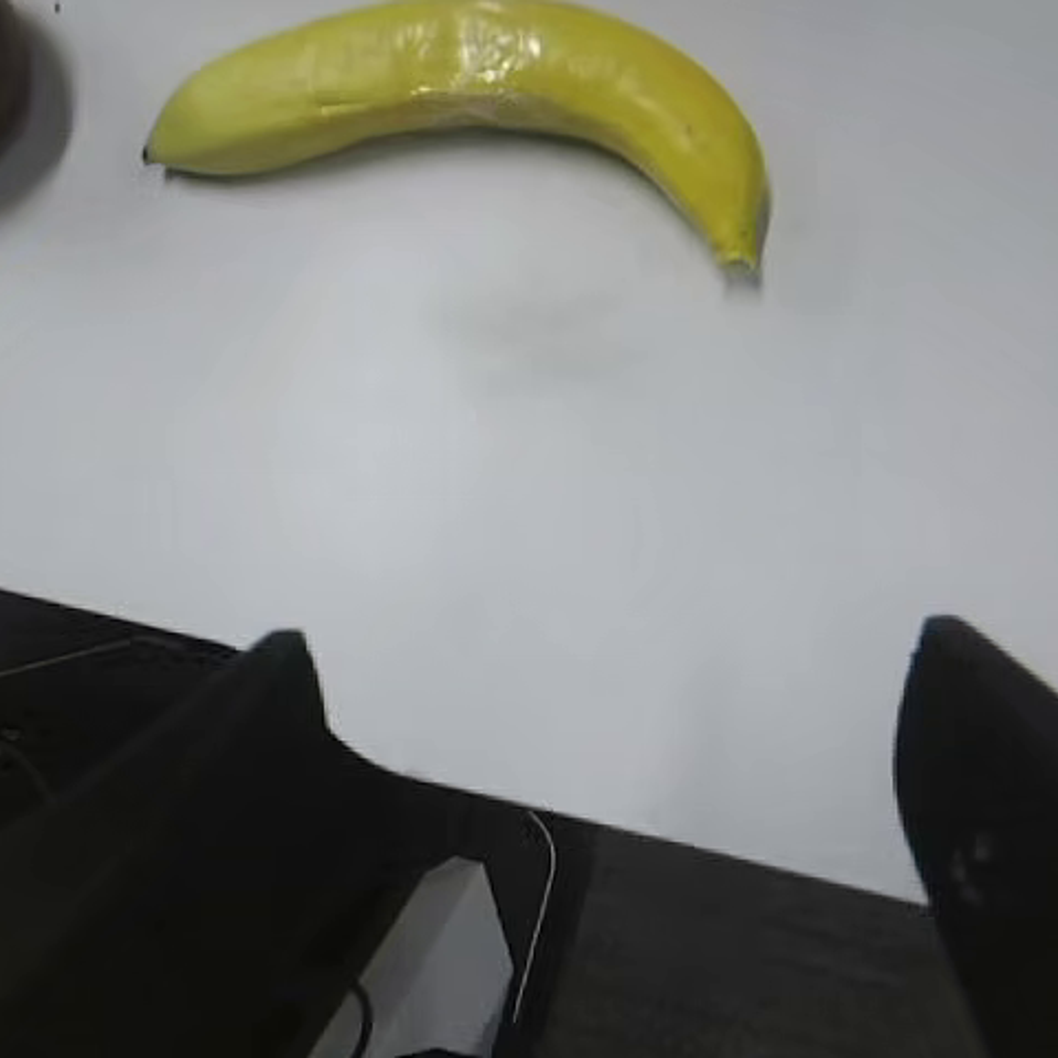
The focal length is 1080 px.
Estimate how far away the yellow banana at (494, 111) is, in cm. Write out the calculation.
Actual span ≈ 15.0 cm
Opposite edges: (215, 60), (763, 161)
Apparent span = √((763 − 215)² + (161 − 60)²) = 557 px
Depth = focal length × actual span / apparent span = 1080 × 15.0 / 557 = 29.1 cm
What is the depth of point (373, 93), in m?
0.29
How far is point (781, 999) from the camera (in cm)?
97.8
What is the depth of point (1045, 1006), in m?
0.09
